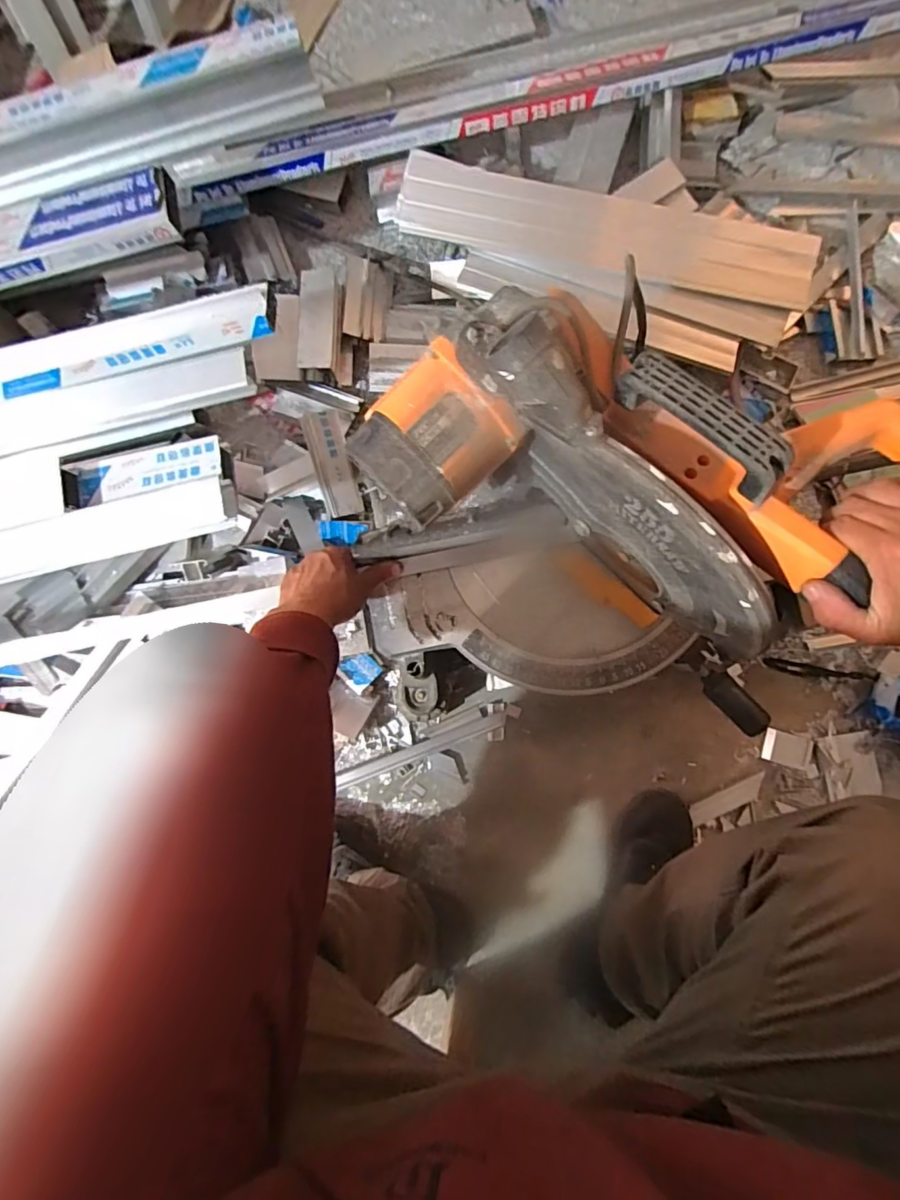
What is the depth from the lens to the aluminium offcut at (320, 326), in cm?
71.5
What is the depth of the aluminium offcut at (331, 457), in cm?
67.9
